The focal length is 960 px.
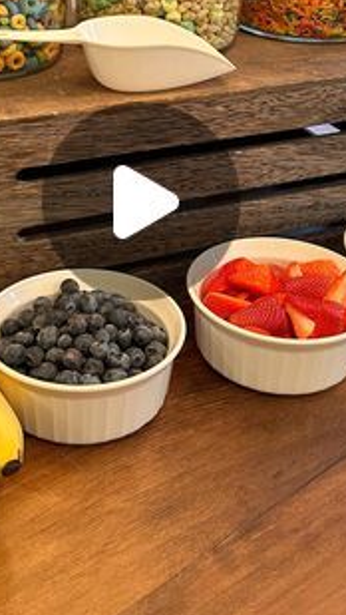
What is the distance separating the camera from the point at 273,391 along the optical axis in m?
0.78

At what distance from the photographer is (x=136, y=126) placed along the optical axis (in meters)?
0.78

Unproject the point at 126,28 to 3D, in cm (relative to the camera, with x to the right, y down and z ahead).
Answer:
(-4, -23, 79)

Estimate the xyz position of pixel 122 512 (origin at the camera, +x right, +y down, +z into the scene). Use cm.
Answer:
(-4, 14, 68)

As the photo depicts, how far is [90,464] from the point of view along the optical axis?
71cm

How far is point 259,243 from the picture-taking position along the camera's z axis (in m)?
0.85

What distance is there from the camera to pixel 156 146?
797 millimetres

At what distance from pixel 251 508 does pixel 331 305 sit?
17cm

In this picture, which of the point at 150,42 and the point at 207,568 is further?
the point at 150,42

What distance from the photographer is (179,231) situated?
2.82 feet

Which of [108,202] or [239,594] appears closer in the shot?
[239,594]

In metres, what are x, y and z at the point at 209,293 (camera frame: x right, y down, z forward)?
(0.03, -0.01, 0.79)

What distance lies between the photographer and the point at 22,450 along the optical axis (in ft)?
2.17

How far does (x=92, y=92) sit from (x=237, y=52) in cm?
18

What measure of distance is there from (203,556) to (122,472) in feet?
0.30

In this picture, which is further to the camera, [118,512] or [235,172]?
[235,172]

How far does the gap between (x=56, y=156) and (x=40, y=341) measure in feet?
0.51

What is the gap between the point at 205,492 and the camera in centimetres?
70

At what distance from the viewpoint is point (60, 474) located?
2.30 ft

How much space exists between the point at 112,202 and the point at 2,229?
10cm

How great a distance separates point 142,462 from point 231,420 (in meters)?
0.09
